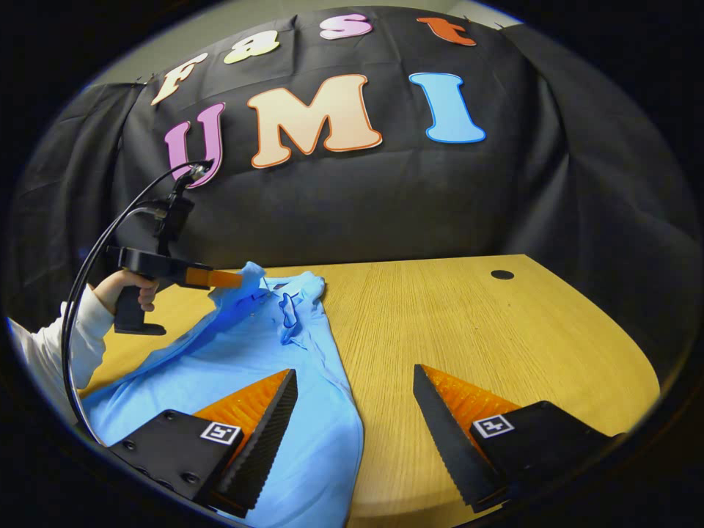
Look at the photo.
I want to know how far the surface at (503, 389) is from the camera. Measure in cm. 17.8 cm
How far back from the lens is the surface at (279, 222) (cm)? 62.0 cm
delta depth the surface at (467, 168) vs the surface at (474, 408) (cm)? 41.5 cm
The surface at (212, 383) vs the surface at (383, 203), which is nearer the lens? the surface at (212, 383)
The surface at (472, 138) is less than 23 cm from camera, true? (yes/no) no
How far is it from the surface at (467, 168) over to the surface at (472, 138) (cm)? 10.1 cm
